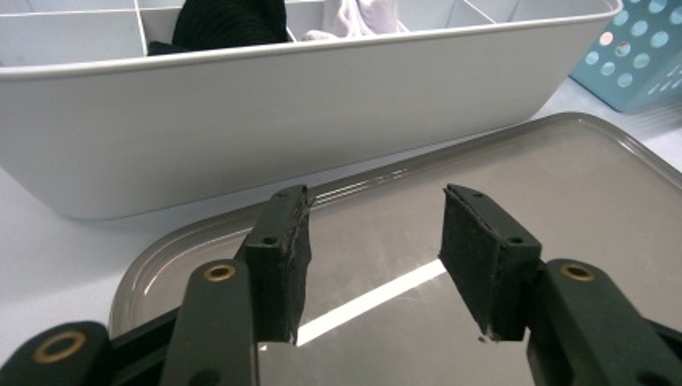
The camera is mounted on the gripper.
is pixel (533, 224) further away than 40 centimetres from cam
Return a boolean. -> False
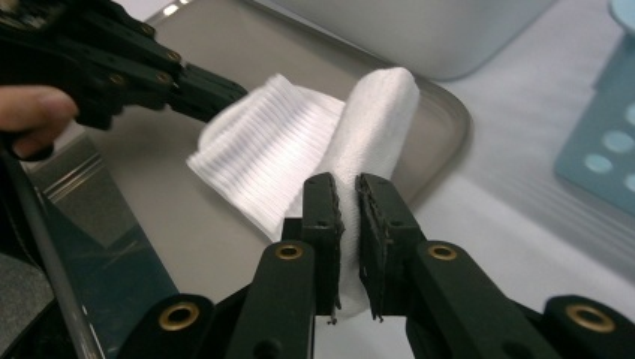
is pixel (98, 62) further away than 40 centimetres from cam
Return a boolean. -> False
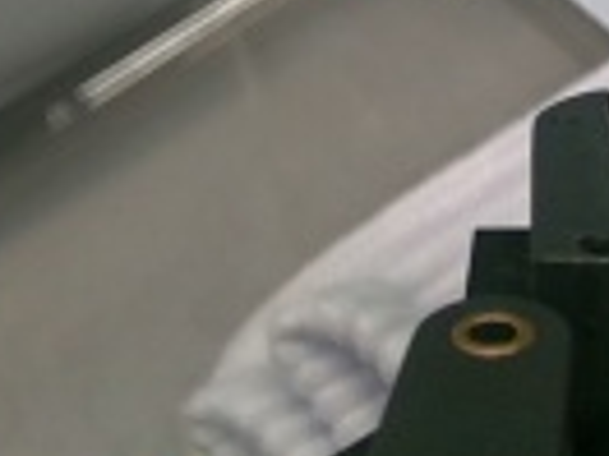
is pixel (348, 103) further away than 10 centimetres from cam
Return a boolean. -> True
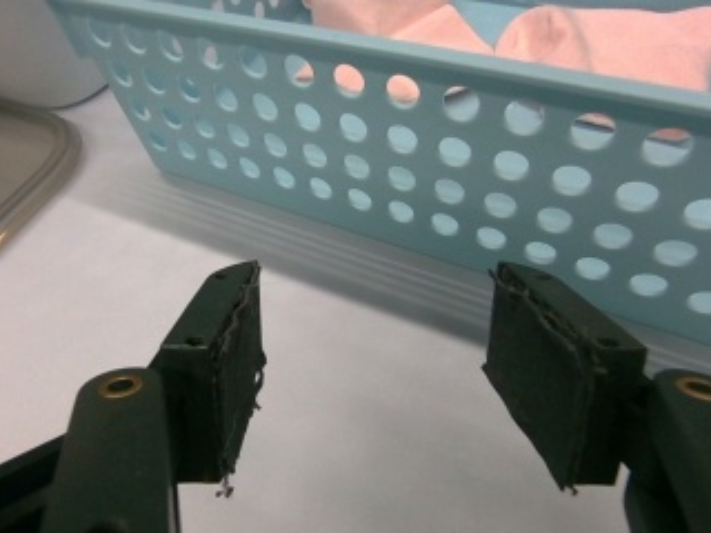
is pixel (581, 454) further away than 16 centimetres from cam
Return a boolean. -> False
